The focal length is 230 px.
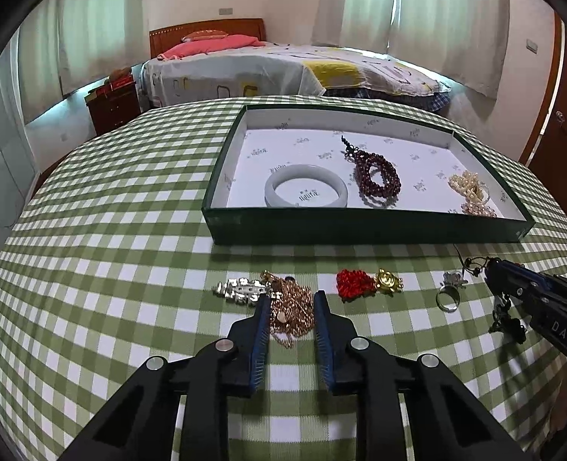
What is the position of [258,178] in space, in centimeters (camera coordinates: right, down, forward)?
(-2.3, -4.9, 21.5)

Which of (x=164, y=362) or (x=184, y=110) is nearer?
(x=164, y=362)

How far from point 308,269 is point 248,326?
70 millimetres

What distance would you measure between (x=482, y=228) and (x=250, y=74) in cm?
74.4

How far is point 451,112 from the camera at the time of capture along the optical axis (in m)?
1.237

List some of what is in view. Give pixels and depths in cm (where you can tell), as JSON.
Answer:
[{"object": "gold chain", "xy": [291, 311]}, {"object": "green tray", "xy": [365, 231], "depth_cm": 15.2}, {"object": "silver bracelet", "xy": [238, 288]}, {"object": "checked desk", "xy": [110, 254], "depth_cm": 15.4}, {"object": "white bangle", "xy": [305, 186]}]

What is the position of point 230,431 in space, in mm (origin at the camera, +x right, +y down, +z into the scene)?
(-28, 99, 81)

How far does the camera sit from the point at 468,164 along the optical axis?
0.846 ft

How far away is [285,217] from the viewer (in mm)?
140

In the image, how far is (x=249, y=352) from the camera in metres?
0.074

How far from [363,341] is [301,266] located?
81 mm

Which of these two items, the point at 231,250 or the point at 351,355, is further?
the point at 231,250

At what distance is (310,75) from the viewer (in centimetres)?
49.3

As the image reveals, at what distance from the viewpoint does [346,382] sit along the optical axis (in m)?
0.058

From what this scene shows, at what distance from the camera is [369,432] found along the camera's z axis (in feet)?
0.121

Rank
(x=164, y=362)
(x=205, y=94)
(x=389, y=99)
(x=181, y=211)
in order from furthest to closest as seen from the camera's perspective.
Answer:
1. (x=205, y=94)
2. (x=389, y=99)
3. (x=181, y=211)
4. (x=164, y=362)

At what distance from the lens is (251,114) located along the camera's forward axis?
283 mm

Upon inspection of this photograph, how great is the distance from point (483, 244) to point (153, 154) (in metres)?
0.397
